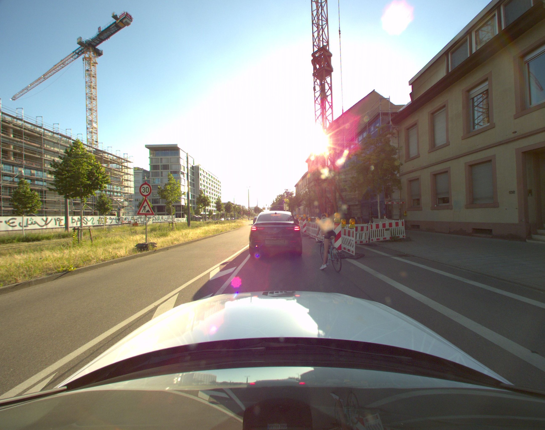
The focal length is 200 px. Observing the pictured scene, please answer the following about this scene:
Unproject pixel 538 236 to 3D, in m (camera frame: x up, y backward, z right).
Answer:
(-0.88, -7.93, 10.19)

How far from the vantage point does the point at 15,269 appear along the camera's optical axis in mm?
5665

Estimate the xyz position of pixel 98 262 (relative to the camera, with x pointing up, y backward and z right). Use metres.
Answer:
(-1.50, -6.37, -5.55)

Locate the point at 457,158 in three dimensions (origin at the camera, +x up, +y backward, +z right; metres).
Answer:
(2.93, -11.00, 9.74)

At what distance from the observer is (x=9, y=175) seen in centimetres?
3528

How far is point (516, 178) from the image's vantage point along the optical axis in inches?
329

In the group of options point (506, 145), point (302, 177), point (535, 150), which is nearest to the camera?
point (535, 150)

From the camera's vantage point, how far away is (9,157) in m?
36.1

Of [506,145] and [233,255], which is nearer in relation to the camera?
[233,255]

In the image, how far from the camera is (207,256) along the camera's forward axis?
7.77 m

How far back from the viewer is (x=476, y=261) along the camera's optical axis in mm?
6048

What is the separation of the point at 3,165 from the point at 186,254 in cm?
5152

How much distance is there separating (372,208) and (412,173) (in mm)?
3758

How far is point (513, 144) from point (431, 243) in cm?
507

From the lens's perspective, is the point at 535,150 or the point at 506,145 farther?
the point at 506,145

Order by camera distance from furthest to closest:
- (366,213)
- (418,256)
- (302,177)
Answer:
(302,177) → (366,213) → (418,256)

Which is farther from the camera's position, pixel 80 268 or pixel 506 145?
pixel 506 145

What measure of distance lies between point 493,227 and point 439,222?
9.79 feet

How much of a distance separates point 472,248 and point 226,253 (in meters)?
9.55

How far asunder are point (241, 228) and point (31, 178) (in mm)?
44338

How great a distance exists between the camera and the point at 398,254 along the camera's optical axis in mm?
7932

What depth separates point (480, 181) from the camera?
394 inches

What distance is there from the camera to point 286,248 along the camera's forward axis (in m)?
7.96
